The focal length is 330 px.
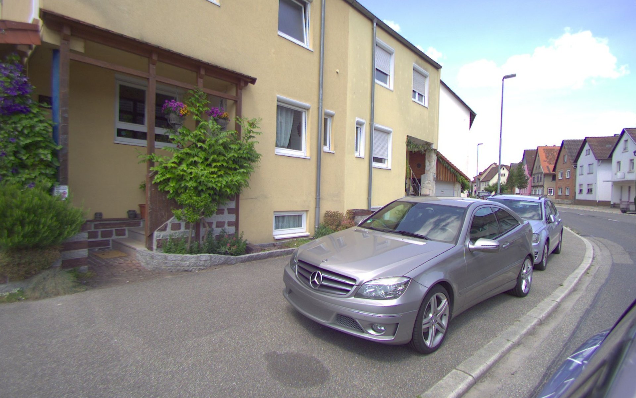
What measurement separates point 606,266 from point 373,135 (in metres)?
6.63

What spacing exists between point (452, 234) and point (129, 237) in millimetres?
5915

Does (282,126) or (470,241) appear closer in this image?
(470,241)

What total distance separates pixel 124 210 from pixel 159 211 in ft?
5.28

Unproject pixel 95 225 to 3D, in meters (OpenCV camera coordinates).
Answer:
(-4.14, 0.55, 6.23)

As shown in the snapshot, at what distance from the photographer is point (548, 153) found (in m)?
69.3

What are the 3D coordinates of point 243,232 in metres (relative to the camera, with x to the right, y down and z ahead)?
(-1.53, 0.77, 7.19)

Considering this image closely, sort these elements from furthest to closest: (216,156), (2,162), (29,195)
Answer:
(216,156) → (2,162) → (29,195)

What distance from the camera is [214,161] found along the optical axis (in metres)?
6.09

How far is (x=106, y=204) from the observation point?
6474 millimetres

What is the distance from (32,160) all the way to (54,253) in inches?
51.5

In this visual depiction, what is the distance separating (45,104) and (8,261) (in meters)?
2.83

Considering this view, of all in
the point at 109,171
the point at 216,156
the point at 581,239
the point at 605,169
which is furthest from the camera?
the point at 605,169

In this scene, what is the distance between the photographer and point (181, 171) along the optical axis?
5.57m

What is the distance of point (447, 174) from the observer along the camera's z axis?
16588mm

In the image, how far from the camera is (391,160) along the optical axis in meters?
11.8

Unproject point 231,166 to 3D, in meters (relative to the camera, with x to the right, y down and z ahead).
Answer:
(-1.57, -0.53, 6.27)

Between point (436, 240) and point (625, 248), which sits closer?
point (436, 240)

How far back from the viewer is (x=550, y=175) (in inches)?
2636

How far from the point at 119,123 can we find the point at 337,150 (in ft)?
17.7

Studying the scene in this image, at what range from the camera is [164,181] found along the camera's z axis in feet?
18.7

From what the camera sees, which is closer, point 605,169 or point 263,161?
point 263,161

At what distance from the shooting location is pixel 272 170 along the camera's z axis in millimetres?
7752
